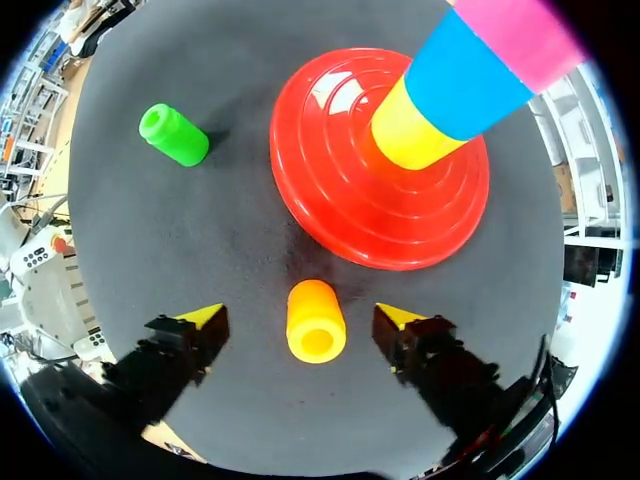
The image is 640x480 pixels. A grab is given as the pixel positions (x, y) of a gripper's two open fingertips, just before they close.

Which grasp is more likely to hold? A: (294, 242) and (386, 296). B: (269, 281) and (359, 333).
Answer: B

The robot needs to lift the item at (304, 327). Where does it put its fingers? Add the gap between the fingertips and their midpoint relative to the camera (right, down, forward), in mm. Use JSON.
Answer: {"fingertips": [[270, 313], [358, 307]], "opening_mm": 49, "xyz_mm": [4, 43, 111]}

